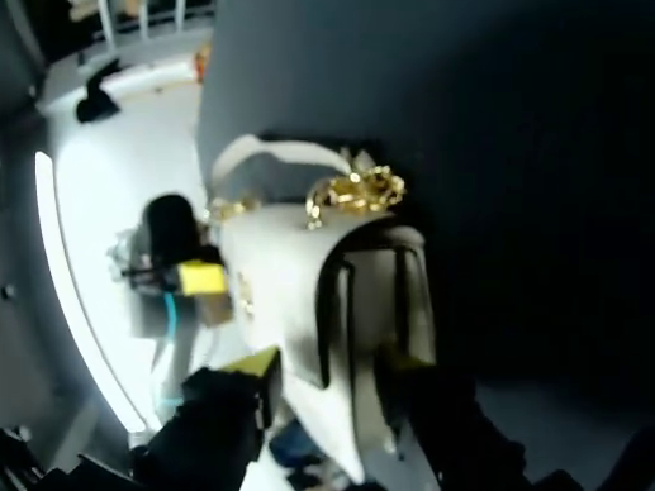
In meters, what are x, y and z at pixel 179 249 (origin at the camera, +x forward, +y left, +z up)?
(0.290, 0.178, -0.005)

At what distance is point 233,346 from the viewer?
2448mm

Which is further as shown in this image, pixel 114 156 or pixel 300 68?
pixel 114 156

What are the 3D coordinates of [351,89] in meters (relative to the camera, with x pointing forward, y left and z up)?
(0.101, -0.010, 0.067)

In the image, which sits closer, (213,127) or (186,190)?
(213,127)

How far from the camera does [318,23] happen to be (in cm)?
10.0

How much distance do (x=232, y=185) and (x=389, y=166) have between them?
12.96 inches

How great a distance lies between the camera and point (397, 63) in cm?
7.6

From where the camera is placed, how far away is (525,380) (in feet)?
0.22

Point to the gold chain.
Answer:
[355,191]

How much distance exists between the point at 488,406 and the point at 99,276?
2872 mm

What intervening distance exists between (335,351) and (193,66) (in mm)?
3367

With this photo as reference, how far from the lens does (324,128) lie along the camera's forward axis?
5.05 inches

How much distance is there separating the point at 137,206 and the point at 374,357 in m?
2.70

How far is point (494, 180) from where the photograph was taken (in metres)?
0.06

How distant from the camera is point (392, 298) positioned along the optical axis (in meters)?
0.10

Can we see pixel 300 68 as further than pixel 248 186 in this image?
No

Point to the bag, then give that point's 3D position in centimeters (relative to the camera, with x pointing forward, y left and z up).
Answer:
(342, 299), at (8.7, -0.5, -1.8)

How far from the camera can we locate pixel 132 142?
6.605ft
